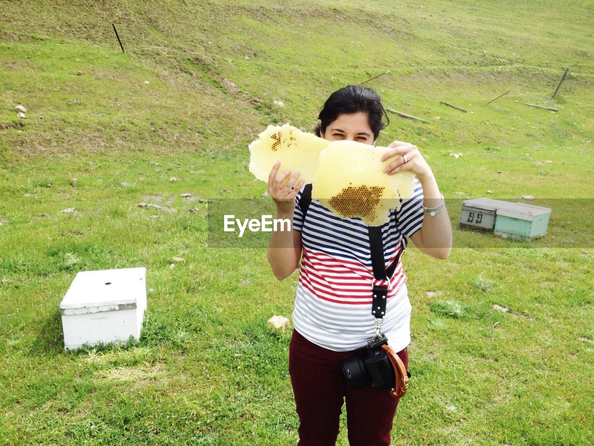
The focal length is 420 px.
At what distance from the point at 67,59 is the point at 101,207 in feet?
35.3

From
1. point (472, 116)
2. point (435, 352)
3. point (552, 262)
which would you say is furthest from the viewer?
point (472, 116)

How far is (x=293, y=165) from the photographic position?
7.02 ft

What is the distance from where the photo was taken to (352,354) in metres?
2.28

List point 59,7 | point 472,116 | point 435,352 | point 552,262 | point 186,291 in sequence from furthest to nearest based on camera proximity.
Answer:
point 472,116 → point 59,7 → point 552,262 → point 186,291 → point 435,352

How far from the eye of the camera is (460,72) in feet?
102

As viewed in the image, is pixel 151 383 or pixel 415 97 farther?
pixel 415 97

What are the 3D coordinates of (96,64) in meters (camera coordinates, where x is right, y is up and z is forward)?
(-8.04, 6.35, 16.69)

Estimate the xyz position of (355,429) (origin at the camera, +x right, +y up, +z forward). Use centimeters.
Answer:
(33, -118, 238)

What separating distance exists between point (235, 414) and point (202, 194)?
696cm

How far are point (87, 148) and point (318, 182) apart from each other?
1176 centimetres

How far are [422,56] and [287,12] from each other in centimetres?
1047

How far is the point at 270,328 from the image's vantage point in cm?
500

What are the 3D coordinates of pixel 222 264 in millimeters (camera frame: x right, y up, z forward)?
(-1202, -666, 6684)

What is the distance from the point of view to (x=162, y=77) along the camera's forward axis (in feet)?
58.1

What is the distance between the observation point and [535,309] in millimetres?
5879

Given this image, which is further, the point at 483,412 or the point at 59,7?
the point at 59,7

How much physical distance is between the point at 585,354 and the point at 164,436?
4707 millimetres

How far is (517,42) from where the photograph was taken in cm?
4012

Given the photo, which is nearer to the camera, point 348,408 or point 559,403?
point 348,408

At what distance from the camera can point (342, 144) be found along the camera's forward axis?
204 centimetres

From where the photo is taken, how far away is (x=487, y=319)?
18.3 feet

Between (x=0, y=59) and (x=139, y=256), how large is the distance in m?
12.9
